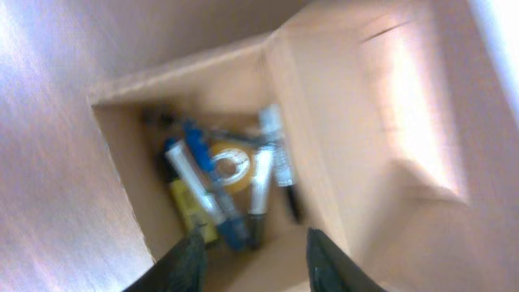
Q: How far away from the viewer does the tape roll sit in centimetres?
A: 28.6
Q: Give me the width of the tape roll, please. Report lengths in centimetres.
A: 3.9
